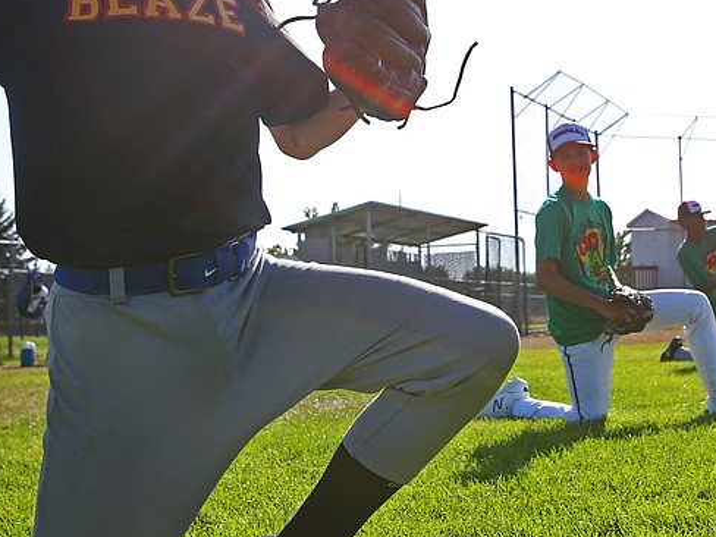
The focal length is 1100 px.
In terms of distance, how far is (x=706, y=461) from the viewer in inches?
199

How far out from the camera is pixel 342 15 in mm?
2840

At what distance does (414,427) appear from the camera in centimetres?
273

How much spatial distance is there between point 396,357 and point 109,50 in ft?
3.30

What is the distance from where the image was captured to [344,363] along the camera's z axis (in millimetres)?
2687

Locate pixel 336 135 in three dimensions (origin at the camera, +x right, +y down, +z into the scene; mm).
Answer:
(-56, -364, 2991)

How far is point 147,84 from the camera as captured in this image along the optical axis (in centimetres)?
266

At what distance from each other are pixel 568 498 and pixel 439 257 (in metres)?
20.7

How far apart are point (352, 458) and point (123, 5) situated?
4.09ft

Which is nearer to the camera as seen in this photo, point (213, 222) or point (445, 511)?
point (213, 222)

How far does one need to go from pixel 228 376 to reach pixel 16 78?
2.87ft

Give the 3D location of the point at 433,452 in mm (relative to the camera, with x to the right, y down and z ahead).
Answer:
(196, 466, 2828)

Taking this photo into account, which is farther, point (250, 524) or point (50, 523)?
point (250, 524)

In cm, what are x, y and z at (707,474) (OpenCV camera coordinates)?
(150, 88, 466)

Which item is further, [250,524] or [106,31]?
[250,524]

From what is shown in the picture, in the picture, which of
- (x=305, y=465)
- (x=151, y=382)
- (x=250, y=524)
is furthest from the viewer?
(x=305, y=465)

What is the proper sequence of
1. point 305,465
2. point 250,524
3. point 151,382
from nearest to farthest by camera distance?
1. point 151,382
2. point 250,524
3. point 305,465

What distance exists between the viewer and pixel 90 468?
2.58 m

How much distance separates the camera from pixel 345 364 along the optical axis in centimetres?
269

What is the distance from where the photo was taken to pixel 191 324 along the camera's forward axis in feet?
8.46

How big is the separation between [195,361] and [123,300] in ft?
0.72

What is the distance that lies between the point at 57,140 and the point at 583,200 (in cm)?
530

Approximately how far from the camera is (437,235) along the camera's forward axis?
1143 inches
